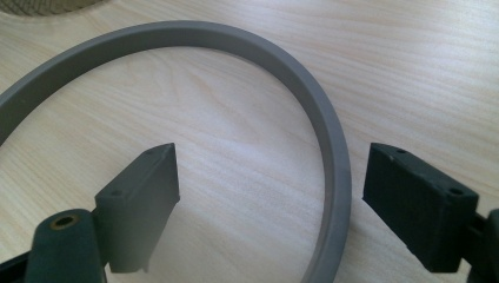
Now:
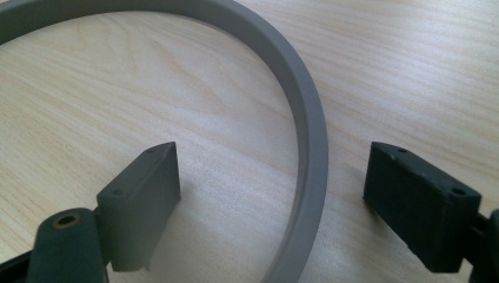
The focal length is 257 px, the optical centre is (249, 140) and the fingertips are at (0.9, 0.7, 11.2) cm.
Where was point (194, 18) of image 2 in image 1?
[226, 51]
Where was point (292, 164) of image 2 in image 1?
[319, 189]
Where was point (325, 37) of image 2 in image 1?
[346, 65]
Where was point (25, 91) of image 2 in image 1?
[90, 124]
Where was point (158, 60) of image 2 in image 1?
[197, 93]
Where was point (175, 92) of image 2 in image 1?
[214, 123]
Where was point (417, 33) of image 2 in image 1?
[436, 58]
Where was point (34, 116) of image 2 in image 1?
[99, 146]
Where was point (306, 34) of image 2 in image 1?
[328, 64]
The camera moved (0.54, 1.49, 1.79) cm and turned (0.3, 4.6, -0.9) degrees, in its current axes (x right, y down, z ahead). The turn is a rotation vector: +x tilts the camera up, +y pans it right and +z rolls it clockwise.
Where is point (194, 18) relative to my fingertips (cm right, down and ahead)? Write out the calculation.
In image 1: (226, 51)
Lens distortion: small
Without the rotation = (226, 51) rotated by (-0.3, -4.6, 0.9) degrees = (206, 51)
Shift in y = 51 - 18 = 33 px
Pixels from centre = 51 - 140 = -89 px
Depth = (focal length * move down - pixels from centre * move ahead) / shift = (257 * 1.49 - (-89) * 1.79) / 33 = (382.93 - (-159.31)) / 33 = 542.24 / 33 = 16.4 cm
Right of the camera = (x - centre x) * depth / focal length = (194 - 249) * 16.4 / 257 = -3.5 cm
Down from the camera = (y - centre y) * depth / focal length = (18 - 140) * 16.4 / 257 = -7.8 cm
From the fingertips = (right, down, depth) - fingertips = (-3.5, -7.8, 16.4) - (0.9, 0.7, 11.2) = (-4.4, -8.5, 5.2) cm
Is that point where the fingertips would close? no
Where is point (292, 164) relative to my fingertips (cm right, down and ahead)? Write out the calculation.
In image 1: (319, 189)
Lens distortion: small
Without the rotation = (319, 189) rotated by (-0.3, -4.6, 0.9) degrees = (297, 190)
Shift in y = 190 - 164 = 26 px
Pixels from centre = 190 - 140 = 50 px
Depth = (focal length * move down - pixels from centre * move ahead) / shift = (257 * 1.49 - 50 * 1.79) / 26 = (382.93 - 89.5) / 26 = 293.43 / 26 = 11.3 cm
Right of the camera = (x - centre x) * depth / focal length = (292 - 249) * 11.3 / 257 = 1.9 cm
Down from the camera = (y - centre y) * depth / focal length = (164 - 140) * 11.3 / 257 = 1.1 cm
From the fingertips = (right, down, depth) - fingertips = (1.9, 1.1, 11.3) - (0.9, 0.7, 11.2) = (1.0, 0.4, 0.1) cm
Is that point where the fingertips would close? yes
